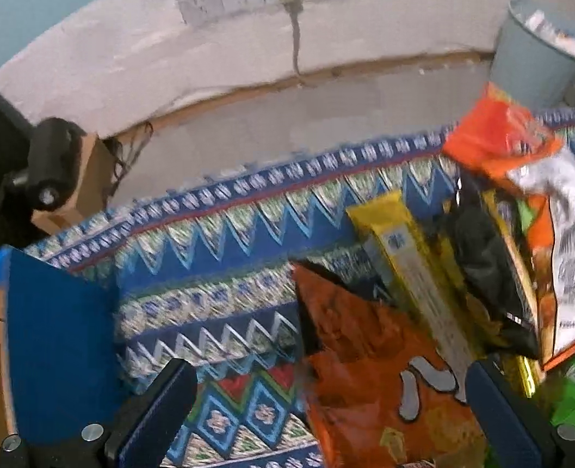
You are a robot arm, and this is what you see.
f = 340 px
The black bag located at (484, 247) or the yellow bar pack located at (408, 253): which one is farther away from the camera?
yellow bar pack

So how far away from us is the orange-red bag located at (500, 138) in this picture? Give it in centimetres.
21.0

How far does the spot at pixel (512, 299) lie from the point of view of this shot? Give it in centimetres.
14.0

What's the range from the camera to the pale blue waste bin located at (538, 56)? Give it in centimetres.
47.6

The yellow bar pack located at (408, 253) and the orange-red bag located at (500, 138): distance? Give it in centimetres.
12.1

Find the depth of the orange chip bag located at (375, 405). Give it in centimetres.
12.1

